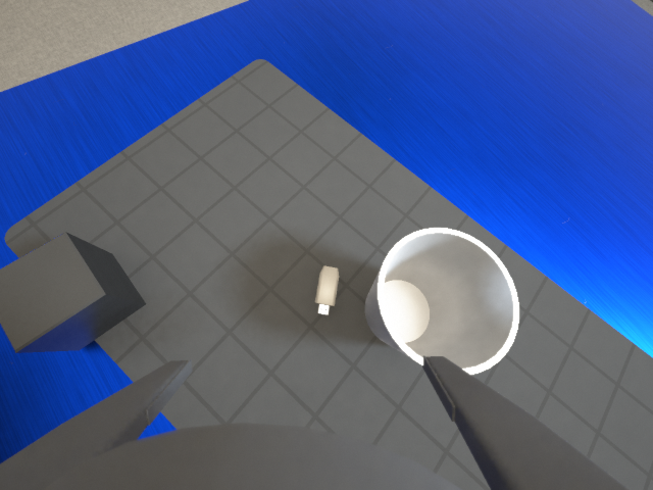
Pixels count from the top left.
<question>Camera-to-cube near [63, 296] range? Give it in millimetres. Answer in a sentence.</question>
<answer>I'd say 157 millimetres.</answer>
<question>camera-to-pixel [397, 83] minus camera-to-pixel [457, 314]? Give it in millimetres. Tell me briefly.</question>
<answer>110 millimetres farther.</answer>
<question>Which one is farther, camera-wise: the cup near [444, 300] or pixel [182, 1]? Answer in a sentence.</question>
<answer>It would be pixel [182, 1].</answer>
<question>Is pixel [442, 187] less than 600 millimetres from the camera?</question>
<answer>yes</answer>
<question>What's the distance to the plug near [327, 289] from the camera position? Give it in millimetres. Tell me briefly.</question>
<answer>About 215 millimetres.</answer>
<question>In this picture, how far from the camera is pixel [130, 339]? Give it in millimetres. Answer in a sentence.</question>
<answer>The depth is 196 millimetres.</answer>
<question>How far is pixel [442, 187] to the cup near [444, 300]? Give it in millimetres. Tell me briefly.</question>
<answer>Looks like 112 millimetres.</answer>
<question>Given pixel [240, 118] and pixel [594, 42], return the one farther from the camera. Tell me briefly.</question>
<answer>Looks like pixel [594, 42].</answer>
